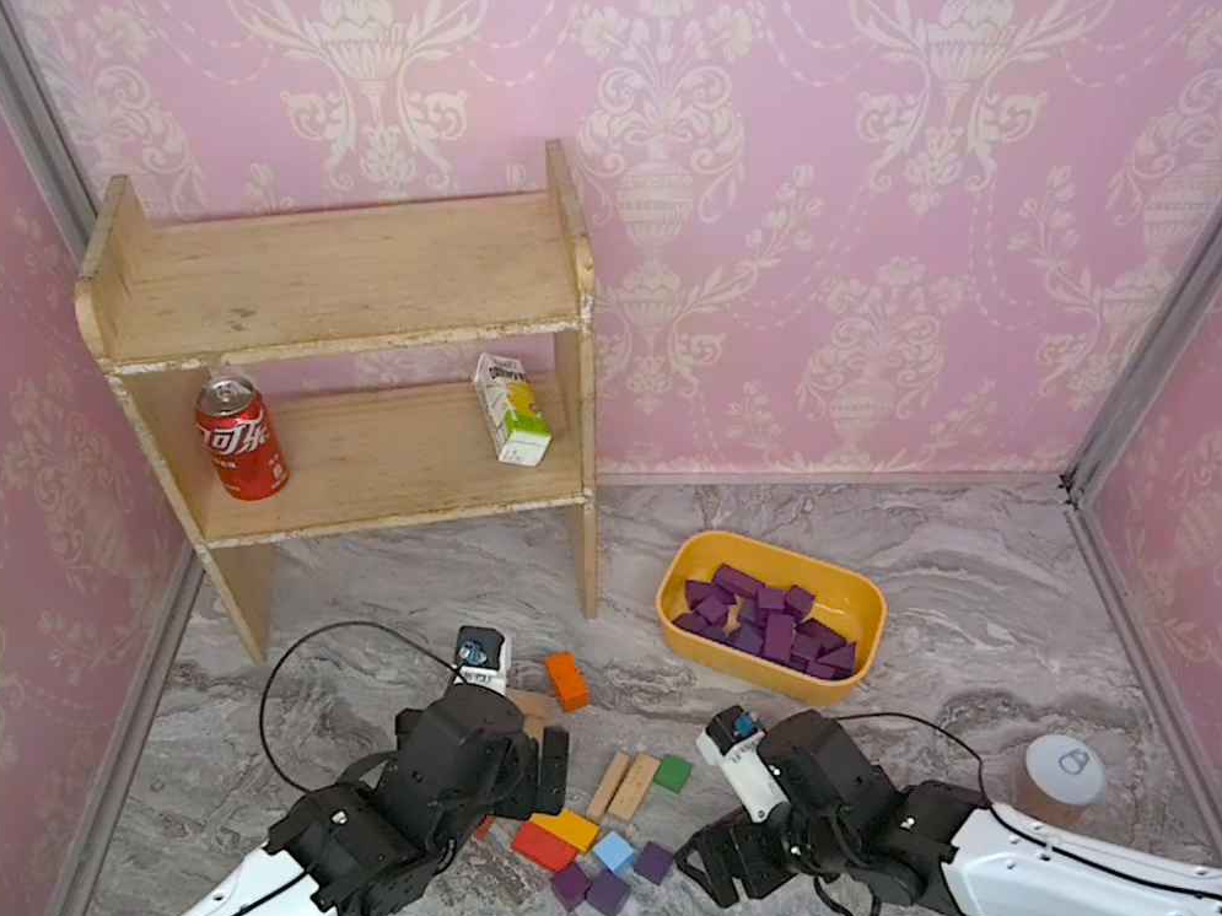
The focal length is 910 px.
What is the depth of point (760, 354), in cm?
110.7
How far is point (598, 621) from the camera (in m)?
1.084
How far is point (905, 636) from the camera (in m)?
1.077
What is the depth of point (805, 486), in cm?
123.1
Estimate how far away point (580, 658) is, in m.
1.059
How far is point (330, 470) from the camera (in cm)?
95.1
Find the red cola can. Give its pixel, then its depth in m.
(235, 426), 0.839 m
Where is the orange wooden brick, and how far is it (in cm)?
(572, 694), 99.9 cm
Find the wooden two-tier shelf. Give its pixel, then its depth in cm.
(317, 373), 113.3 cm
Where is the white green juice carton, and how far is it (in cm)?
(518, 432), 90.6 cm
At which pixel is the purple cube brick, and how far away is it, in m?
(607, 893), 0.862 m
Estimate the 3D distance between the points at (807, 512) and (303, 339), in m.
0.698
